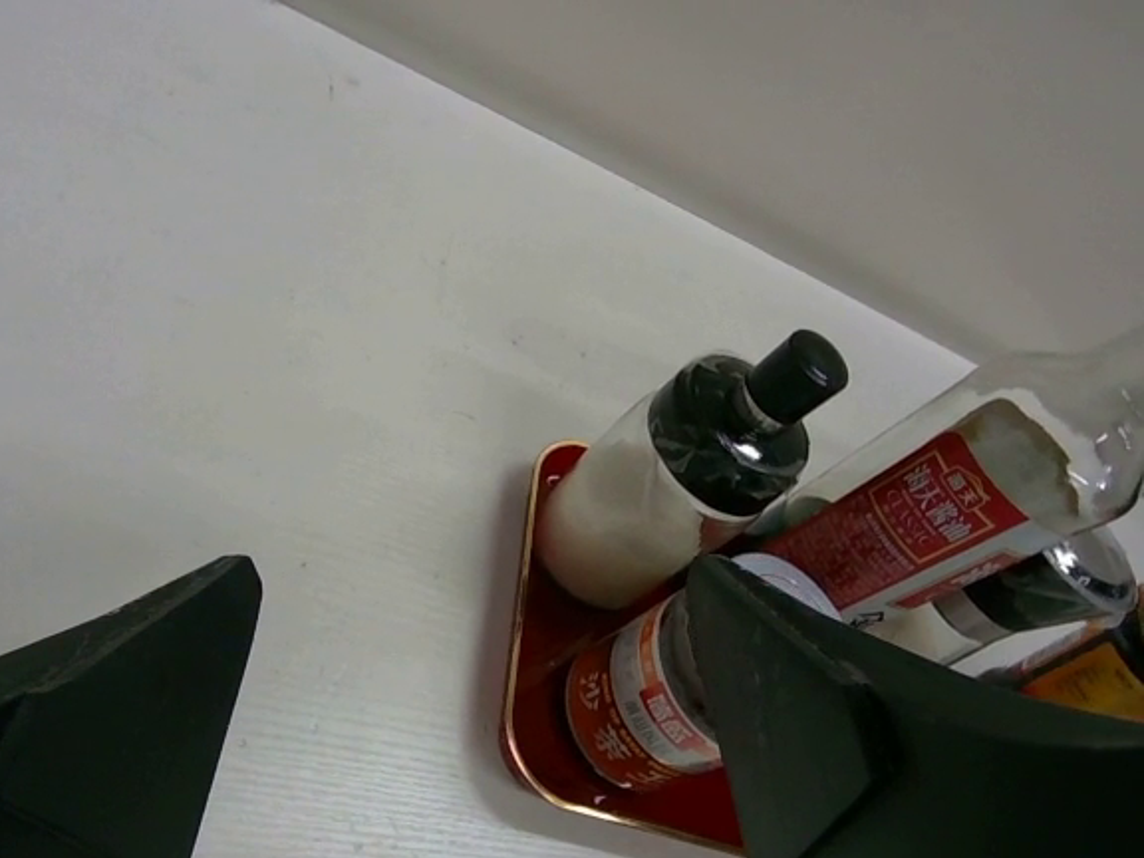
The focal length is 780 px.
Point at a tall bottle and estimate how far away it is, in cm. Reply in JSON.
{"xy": [1017, 461], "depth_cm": 24.1}
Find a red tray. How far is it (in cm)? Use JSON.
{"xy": [555, 626], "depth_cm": 32.7}
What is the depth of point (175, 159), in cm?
36.6
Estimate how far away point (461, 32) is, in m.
0.53
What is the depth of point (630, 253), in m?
0.51
